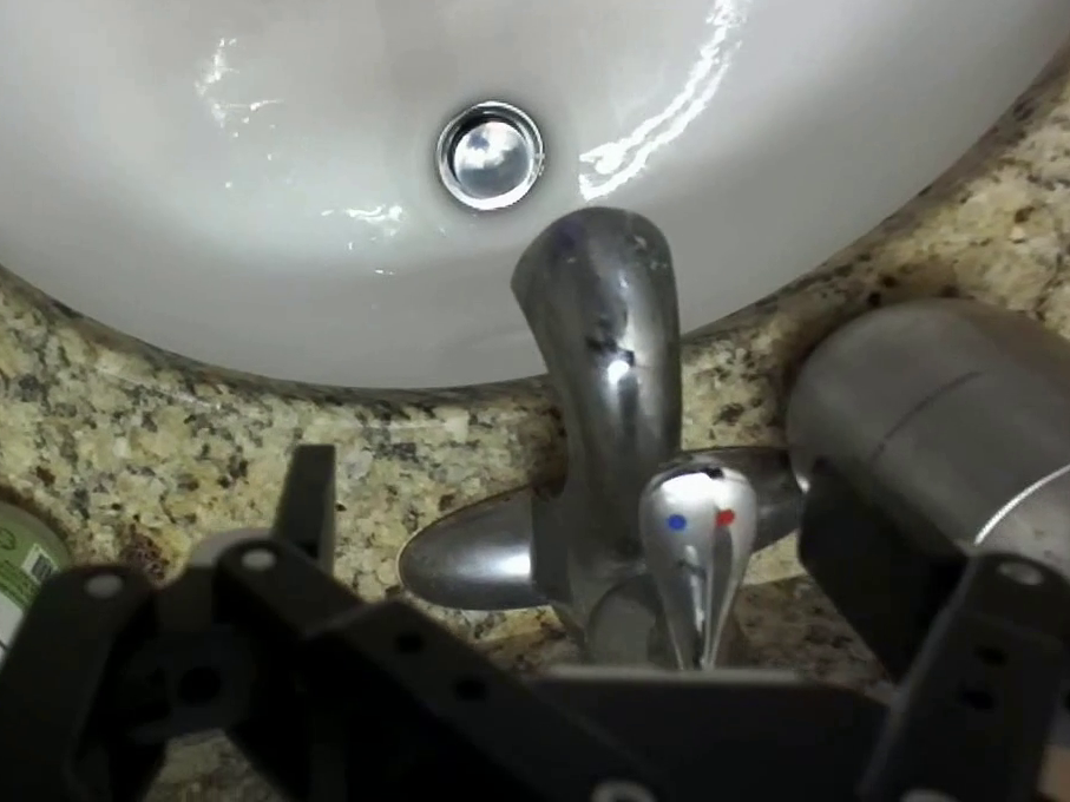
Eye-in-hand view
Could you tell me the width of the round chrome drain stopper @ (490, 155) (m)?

Something like 0.037 m.

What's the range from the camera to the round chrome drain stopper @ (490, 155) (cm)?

The round chrome drain stopper @ (490, 155) sits about 30.2 cm away.

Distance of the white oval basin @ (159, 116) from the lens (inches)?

Looks like 11.1 in.

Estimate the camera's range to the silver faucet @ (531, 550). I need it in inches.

Maybe 12.7 in.

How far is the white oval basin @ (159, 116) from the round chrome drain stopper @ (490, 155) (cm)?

Close to 11.1 cm.

